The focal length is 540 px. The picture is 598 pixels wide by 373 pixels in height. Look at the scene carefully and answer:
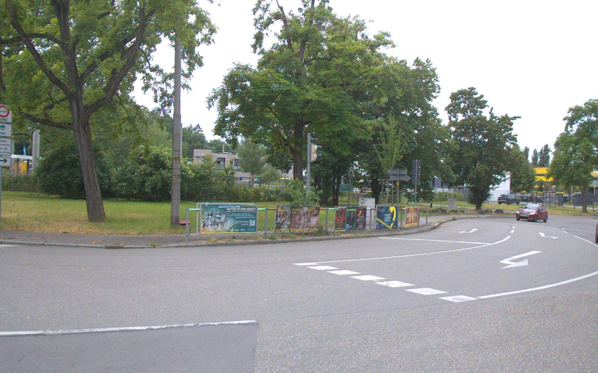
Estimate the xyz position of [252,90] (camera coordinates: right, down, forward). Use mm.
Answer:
(-1951, -3798, 22494)

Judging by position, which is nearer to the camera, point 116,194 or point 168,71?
point 168,71

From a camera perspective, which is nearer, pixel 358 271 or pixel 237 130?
pixel 358 271

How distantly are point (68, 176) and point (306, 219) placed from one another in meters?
25.3

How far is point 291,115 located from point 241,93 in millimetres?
2737

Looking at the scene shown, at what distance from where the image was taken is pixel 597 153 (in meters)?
66.2

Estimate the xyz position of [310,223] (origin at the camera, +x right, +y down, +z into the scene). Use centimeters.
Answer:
(39, 123, 1882)

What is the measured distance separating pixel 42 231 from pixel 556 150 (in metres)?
61.3

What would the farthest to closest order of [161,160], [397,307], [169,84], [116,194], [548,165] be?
[548,165]
[116,194]
[161,160]
[169,84]
[397,307]

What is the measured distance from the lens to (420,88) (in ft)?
139

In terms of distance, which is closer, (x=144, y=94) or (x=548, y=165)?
(x=144, y=94)

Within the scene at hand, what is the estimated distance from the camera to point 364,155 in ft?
129

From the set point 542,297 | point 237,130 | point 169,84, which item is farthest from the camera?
point 237,130

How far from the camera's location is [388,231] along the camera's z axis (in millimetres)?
21726

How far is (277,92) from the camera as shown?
2216 centimetres

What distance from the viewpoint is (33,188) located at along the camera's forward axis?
45262 mm

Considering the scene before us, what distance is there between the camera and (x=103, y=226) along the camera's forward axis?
738 inches

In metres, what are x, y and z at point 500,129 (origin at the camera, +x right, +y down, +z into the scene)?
(19.65, -5.27, 52.36)

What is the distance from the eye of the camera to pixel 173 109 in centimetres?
2337

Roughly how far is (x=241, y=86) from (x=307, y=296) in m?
16.3

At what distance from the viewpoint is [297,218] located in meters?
18.5

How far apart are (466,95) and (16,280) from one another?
53.3 metres

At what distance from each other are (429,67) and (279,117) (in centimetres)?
2398
